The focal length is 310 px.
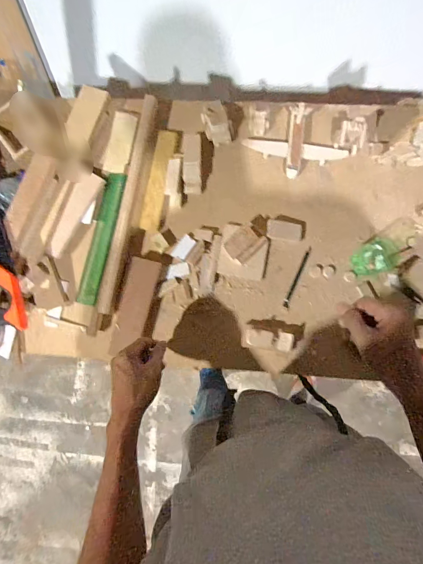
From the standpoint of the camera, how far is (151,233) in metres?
0.614

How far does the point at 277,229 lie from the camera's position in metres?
0.589

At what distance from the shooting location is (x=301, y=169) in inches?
23.68

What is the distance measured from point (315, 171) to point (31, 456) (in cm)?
160.5

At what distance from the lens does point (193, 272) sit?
0.600m

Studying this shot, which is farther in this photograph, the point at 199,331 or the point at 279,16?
the point at 279,16

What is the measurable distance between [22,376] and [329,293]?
1.416 meters

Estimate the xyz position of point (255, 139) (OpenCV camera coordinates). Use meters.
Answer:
(0.085, -0.276, 0.616)

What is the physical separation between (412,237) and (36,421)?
61.30 inches

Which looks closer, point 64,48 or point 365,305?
point 365,305

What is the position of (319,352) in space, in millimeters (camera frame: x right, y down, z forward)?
(200, 131, 577)

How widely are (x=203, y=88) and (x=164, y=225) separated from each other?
0.603 meters

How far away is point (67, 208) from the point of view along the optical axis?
23.74 inches

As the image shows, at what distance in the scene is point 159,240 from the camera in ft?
1.971

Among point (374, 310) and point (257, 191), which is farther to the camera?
point (257, 191)

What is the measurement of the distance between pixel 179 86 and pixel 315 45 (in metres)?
0.425

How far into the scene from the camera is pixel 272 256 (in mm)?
593

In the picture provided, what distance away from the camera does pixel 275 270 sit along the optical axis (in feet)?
1.946

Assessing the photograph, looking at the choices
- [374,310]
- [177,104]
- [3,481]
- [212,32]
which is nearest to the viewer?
[374,310]

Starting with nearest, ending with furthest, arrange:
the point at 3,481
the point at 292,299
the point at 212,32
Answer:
the point at 292,299 < the point at 212,32 < the point at 3,481

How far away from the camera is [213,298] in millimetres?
597

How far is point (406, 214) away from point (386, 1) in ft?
2.465

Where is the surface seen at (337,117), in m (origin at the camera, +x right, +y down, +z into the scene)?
(0.248, -0.324, 0.627)
